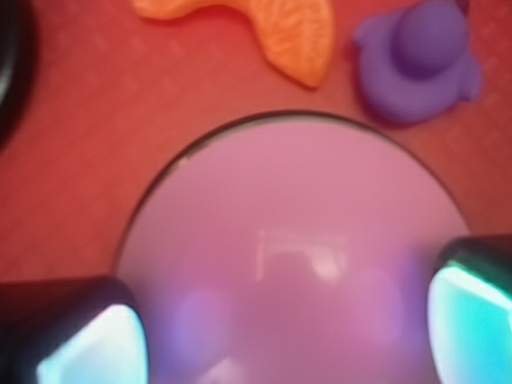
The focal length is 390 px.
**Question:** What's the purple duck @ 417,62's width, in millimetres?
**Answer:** About 27 mm across.

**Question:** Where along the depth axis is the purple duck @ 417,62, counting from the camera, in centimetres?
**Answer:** It's 9.3 cm away.

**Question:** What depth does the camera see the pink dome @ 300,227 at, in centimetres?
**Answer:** 7.5 cm from the camera.

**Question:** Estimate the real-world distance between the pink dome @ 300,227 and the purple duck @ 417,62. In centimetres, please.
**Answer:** About 5.0 cm.

